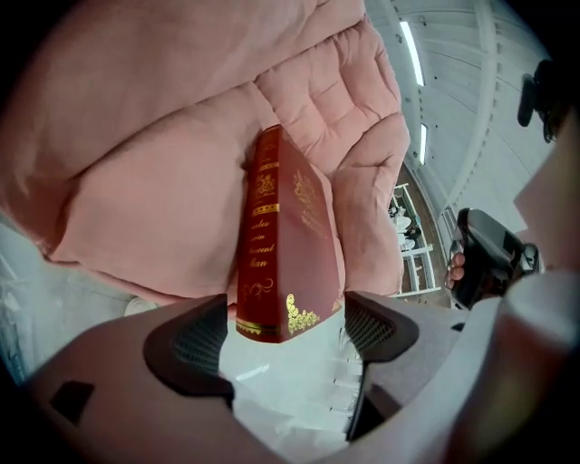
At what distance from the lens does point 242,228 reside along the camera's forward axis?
0.136 m

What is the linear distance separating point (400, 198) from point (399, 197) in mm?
71

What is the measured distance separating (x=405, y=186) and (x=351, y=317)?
498.3 centimetres

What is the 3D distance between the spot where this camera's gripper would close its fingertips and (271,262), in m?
0.035

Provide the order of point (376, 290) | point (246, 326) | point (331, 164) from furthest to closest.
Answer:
point (331, 164) → point (376, 290) → point (246, 326)

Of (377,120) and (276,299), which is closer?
(276,299)

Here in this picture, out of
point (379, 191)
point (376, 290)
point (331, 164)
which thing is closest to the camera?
point (376, 290)

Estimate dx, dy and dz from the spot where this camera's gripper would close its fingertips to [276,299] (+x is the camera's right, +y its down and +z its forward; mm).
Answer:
(-16, -1, -12)

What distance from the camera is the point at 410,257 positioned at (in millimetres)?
2729

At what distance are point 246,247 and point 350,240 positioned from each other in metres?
0.278

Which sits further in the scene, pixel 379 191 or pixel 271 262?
pixel 379 191

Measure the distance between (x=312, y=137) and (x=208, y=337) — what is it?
0.449 meters

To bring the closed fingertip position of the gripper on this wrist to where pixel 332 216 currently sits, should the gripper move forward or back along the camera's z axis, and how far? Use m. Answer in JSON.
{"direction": "forward", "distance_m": 0.247}

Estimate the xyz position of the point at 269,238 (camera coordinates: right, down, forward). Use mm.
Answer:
(-16, 7, 117)

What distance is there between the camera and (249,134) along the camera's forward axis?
0.540 feet

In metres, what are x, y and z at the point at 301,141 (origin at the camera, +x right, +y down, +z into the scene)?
(0.038, -0.248, 0.344)

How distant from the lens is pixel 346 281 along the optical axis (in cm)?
30.2

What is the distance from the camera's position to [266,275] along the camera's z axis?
106 mm

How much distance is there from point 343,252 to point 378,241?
8.8 cm

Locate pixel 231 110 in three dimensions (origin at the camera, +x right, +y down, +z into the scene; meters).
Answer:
(-0.070, -0.151, 0.132)

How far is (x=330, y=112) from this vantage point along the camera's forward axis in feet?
1.079

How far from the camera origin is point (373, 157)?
0.402 meters

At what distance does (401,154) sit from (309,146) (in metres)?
0.374

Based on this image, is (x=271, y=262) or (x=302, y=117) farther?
(x=302, y=117)

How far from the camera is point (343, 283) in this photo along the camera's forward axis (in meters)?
0.299

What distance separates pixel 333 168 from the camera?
0.424 metres

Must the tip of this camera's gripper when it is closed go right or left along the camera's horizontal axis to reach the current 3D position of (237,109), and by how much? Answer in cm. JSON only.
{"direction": "left", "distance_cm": 7.5}
